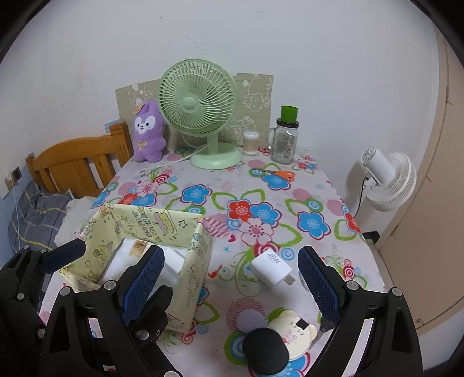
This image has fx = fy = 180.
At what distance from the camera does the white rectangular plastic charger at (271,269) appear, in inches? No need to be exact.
10 inches
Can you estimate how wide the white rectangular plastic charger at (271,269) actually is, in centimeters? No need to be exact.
5 centimeters
